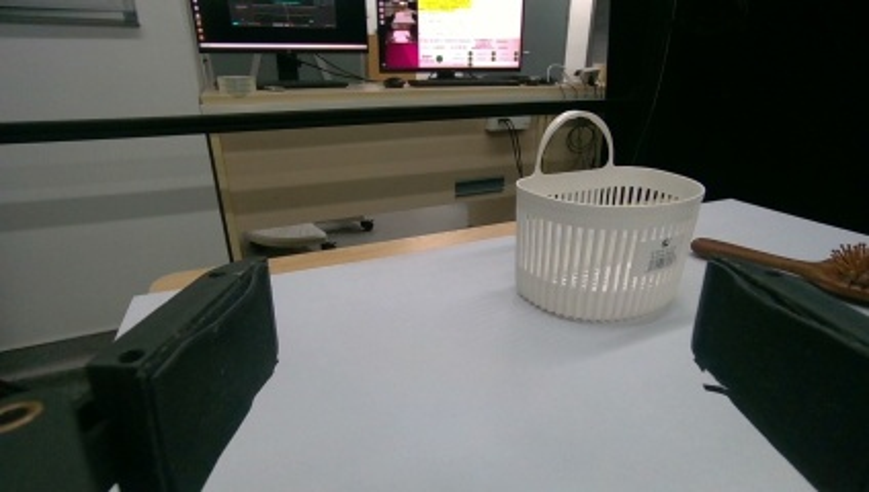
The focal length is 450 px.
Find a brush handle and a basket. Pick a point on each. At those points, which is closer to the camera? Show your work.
Brush handle: at (759, 255), depth ≈ 45.6 cm
Basket: at (605, 247), depth ≈ 33.2 cm
Depths: 33.2 < 45.6
Answer: basket
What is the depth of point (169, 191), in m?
1.262
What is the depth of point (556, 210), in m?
0.337
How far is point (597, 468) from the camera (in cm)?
22.9
